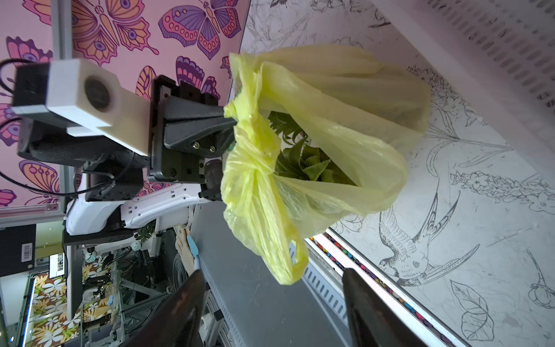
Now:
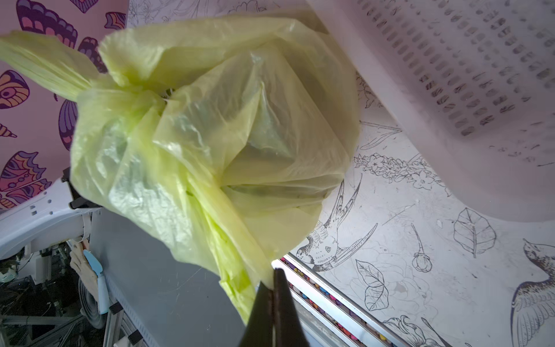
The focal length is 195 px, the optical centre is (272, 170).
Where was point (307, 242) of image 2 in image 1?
[392, 254]
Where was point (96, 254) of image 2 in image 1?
[195, 240]
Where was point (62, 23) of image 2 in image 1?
[197, 68]
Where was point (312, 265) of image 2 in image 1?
[397, 278]
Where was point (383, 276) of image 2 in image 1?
[487, 304]
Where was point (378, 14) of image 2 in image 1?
[483, 37]
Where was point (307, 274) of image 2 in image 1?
[390, 287]
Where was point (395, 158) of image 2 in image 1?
[504, 177]
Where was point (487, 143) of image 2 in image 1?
out of view
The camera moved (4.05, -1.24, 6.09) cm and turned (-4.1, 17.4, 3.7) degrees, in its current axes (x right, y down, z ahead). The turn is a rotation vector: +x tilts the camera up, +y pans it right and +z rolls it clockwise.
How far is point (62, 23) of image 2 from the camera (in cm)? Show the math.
Same point in image 1: (197, 68)
Lens distortion: small, but non-square pixels can throw off triangulation
Depth by eye ≈ 44.1 cm
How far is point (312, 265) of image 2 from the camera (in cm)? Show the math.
Same point in image 1: (397, 278)
Lens distortion: small, but non-square pixels can throw off triangulation
Depth by eye ≈ 30.1 cm
